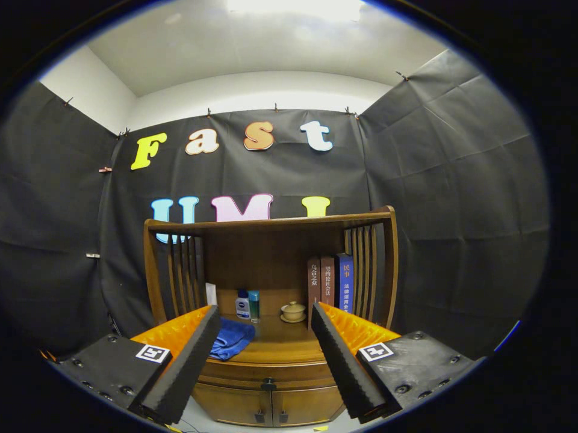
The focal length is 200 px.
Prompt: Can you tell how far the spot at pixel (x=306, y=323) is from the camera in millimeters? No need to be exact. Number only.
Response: 558

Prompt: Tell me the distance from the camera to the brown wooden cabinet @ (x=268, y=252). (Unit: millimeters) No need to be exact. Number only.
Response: 707

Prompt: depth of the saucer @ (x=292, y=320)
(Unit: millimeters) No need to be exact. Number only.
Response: 566

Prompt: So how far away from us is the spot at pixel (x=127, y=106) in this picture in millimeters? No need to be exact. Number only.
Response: 1185

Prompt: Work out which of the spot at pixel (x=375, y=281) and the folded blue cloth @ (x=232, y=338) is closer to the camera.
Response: folded blue cloth @ (x=232, y=338)

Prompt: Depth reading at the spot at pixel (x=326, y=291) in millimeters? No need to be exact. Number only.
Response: 524

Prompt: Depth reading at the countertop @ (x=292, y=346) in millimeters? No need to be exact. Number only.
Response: 411

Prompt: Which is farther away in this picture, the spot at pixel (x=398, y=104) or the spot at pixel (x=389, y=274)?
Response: spot at pixel (x=398, y=104)

